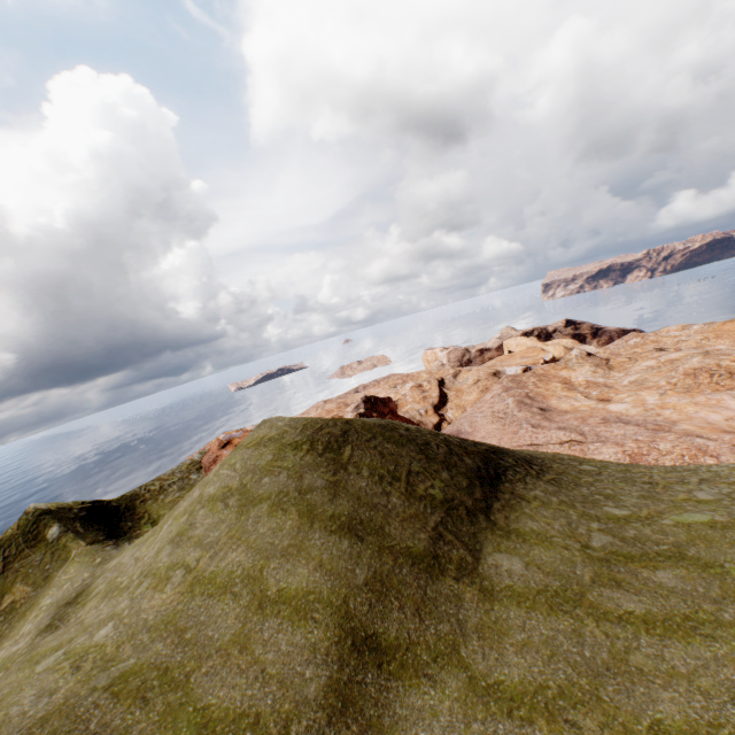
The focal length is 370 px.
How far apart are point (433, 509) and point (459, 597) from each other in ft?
12.1

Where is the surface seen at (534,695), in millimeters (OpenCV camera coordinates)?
(3751, 7361, 8250)

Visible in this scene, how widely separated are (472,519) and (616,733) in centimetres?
715

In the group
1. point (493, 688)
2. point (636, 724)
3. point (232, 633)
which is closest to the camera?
point (636, 724)

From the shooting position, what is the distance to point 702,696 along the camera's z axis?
760 centimetres

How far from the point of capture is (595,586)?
36.4 ft

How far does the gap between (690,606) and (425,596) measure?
703 centimetres

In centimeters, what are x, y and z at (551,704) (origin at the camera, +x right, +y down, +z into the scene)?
(402, 734, 801)

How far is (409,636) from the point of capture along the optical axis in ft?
32.4

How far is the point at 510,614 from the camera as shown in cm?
1036

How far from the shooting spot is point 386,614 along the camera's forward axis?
1038 centimetres

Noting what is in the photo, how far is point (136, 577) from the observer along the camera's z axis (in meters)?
14.7

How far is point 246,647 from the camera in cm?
977

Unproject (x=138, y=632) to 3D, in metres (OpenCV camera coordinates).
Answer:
(-6.92, 7.99, 11.09)

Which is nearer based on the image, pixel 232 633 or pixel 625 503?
pixel 232 633

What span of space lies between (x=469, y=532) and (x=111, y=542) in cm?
2457

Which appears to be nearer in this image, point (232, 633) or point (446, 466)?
point (232, 633)

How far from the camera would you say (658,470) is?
880 inches

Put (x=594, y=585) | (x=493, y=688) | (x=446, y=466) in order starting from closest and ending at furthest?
1. (x=493, y=688)
2. (x=594, y=585)
3. (x=446, y=466)

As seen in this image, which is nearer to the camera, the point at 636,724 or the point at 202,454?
the point at 636,724

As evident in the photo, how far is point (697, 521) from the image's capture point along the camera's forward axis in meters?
14.0

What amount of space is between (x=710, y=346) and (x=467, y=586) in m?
50.6

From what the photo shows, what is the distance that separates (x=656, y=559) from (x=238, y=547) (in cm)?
1409
